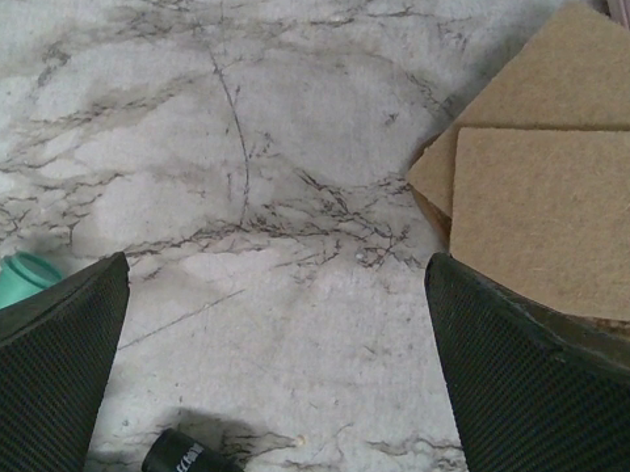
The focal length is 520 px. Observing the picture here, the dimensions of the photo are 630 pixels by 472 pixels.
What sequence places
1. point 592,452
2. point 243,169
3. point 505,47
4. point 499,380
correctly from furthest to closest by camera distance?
point 505,47, point 243,169, point 499,380, point 592,452

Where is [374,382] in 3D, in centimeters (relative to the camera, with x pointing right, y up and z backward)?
(3.3, -8.2, -29.5)

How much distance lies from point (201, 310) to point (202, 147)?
0.100 m

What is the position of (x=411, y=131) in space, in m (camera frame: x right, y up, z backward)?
(0.062, 0.068, -0.335)

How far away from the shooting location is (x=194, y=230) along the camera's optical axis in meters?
0.302

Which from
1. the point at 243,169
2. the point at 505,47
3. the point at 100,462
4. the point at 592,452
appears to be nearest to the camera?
the point at 592,452

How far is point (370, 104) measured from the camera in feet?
1.105

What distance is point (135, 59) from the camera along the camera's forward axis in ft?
1.060

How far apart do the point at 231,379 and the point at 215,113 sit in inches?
6.37

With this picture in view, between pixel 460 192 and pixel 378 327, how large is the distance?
0.295 feet

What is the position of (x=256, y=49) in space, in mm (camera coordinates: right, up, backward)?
(-39, 125, -336)

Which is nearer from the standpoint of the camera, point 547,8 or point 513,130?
point 513,130

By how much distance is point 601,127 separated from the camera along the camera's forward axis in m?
0.297

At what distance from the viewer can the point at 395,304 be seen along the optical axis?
1.008 feet

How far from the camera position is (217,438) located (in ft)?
0.911

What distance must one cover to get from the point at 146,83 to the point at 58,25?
7.3 centimetres

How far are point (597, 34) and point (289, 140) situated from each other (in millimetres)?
193

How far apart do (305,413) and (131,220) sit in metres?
0.148

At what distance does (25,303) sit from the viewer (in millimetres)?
103

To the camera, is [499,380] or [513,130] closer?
[499,380]

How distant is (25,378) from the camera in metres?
0.089

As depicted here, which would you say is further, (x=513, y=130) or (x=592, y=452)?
(x=513, y=130)

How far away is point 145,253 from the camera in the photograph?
0.295m
